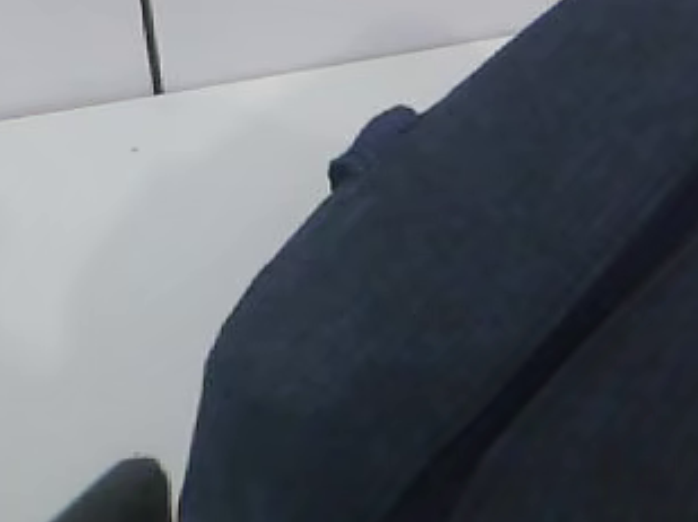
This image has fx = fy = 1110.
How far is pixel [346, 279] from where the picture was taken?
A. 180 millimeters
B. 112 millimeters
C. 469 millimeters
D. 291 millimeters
A
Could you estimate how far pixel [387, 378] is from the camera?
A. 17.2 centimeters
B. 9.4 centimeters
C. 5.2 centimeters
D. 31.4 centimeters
A
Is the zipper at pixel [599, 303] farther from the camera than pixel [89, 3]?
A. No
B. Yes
A
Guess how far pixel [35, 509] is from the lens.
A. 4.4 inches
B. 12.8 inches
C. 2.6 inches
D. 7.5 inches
B
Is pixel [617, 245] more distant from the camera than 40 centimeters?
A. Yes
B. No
B
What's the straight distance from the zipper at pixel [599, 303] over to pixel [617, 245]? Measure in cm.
1.3 centimeters
